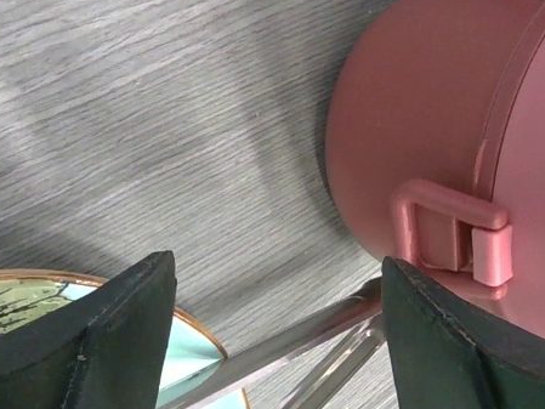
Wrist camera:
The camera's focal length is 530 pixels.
Can you tell me whether the spot at pixel x=34, y=386 or the spot at pixel x=95, y=279 is closer to the camera?
Answer:
spot at pixel x=34, y=386
camera to the spot at pixel x=251, y=403 longer than camera to the spot at pixel x=215, y=209? Answer yes or no.
Answer:
Yes
The spot at pixel x=314, y=162: less than 10 centimetres from camera? Answer yes or no.
Answer:
No
For this image, determine the depth of the spot at pixel x=256, y=73. I need it in cm. Number only.
Answer:
21.5
